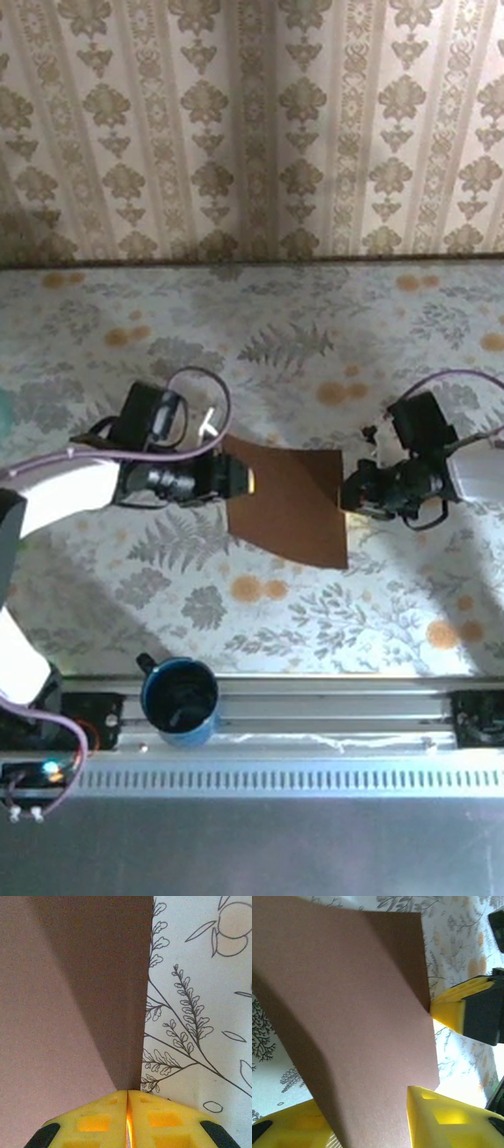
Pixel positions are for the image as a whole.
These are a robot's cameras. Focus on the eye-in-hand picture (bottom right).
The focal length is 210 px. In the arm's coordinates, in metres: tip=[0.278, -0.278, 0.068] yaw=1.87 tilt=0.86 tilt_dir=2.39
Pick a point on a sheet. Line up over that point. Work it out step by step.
Sheet: pixel (342, 1011)
Spot straight below the gripper: (323, 1074)
Error right in the picture ≈ 0.016 m
Error up in the picture ≈ 0.039 m
Picture right, in the arm's axes = (cos(yaw), sin(yaw)) = (cos(1.87), sin(1.87)) = (-0.295, 0.956)
Picture up, in the arm's axes = (-sin(yaw), cos(yaw)) = (-0.956, -0.295)
Move = error right · picture right + error up · picture up = 0.016 · (-0.295, 0.956) + 0.039 · (-0.956, -0.295) = (-0.042, 0.004) m
New position = tip + move = (0.278, -0.278) + (-0.042, 0.004) = (0.236, -0.274) m
Distance to move = √((-0.042)² + 0.004²) = 0.042 m
Lined up before moving (within 0.02 m)? 0.042 ≥ 0.02, so no
